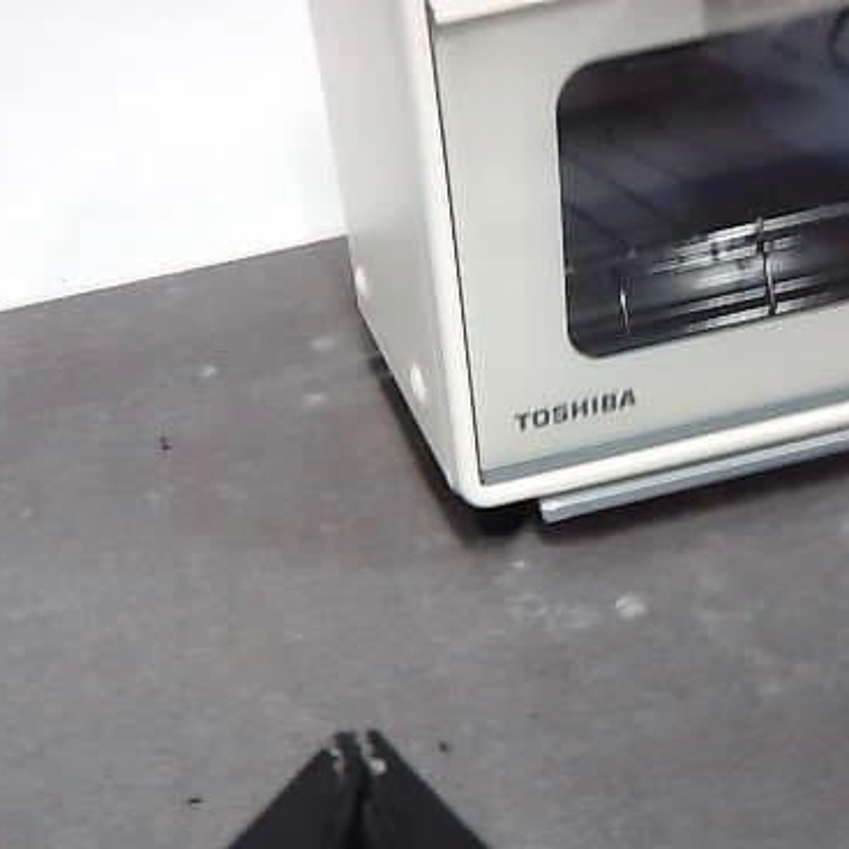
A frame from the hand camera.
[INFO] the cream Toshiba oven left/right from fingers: right: 9.7 cm
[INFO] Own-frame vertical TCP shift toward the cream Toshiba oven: up
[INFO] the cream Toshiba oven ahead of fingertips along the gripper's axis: 23.1 cm
